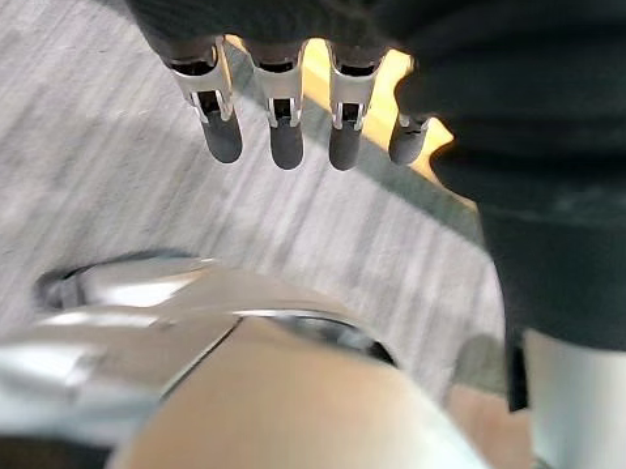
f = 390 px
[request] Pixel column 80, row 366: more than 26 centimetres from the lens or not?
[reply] no
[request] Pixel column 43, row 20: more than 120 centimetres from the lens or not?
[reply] no
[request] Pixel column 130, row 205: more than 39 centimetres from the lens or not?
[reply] yes
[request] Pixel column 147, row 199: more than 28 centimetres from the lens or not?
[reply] yes
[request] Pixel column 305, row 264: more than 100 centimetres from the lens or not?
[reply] no
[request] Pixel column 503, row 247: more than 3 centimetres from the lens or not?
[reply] yes
